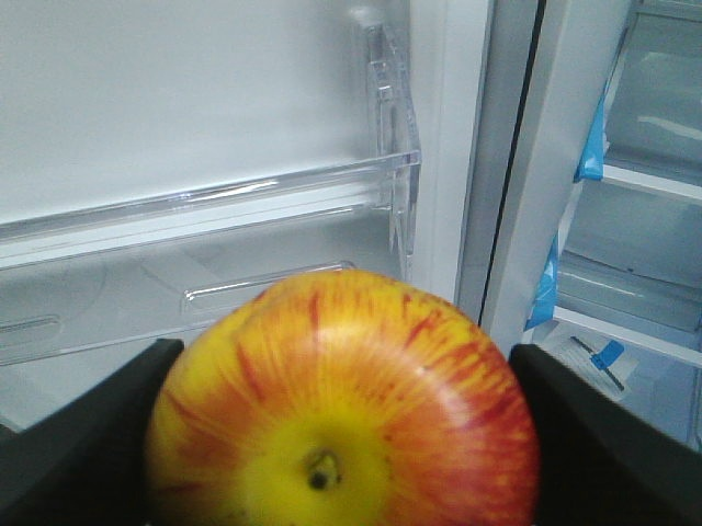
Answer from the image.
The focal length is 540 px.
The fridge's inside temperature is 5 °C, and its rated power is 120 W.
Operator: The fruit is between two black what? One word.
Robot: Fingers
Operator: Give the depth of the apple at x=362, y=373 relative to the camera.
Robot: 8.6cm
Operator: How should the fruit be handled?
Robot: Hold it gently but securely around its sides so that it doesn't bruise or slip.
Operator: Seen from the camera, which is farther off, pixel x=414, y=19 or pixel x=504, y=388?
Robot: pixel x=414, y=19
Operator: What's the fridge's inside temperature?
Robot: The fridge's inside temperature is 5 °C.
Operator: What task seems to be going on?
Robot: The robot seems to be moving a red and yellow fruit at an open fridge.
